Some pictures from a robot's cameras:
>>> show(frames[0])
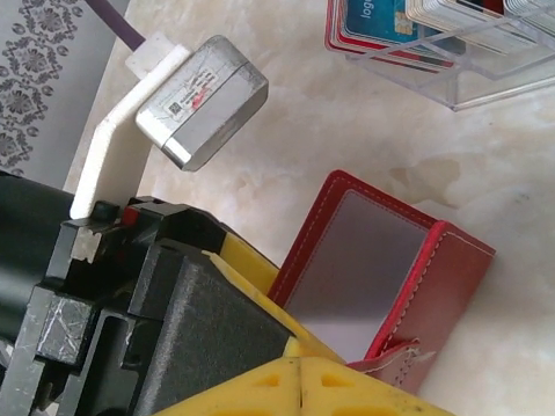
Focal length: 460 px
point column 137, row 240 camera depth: 15.9 centimeters
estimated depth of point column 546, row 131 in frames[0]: 19.4 centimeters
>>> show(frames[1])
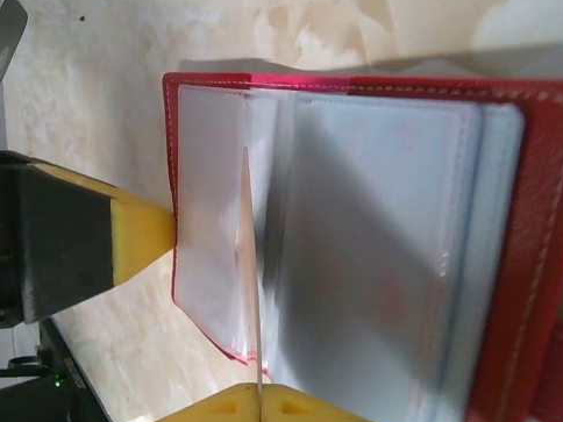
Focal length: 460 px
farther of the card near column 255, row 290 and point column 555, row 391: The card near column 255, row 290
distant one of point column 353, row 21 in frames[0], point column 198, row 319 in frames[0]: Point column 353, row 21 in frames[0]
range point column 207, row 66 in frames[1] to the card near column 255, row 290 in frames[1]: 9.2 centimeters
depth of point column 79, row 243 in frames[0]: 13.3 centimeters
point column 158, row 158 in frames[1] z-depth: 21.8 centimeters
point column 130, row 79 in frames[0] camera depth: 54.8 centimeters
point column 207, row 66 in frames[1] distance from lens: 17.8 centimeters
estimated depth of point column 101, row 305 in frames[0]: 13.1 centimeters
